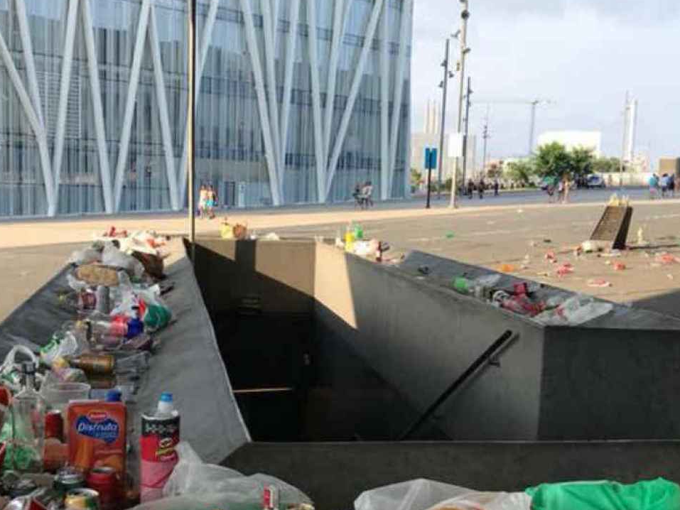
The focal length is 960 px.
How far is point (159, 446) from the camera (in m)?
3.127
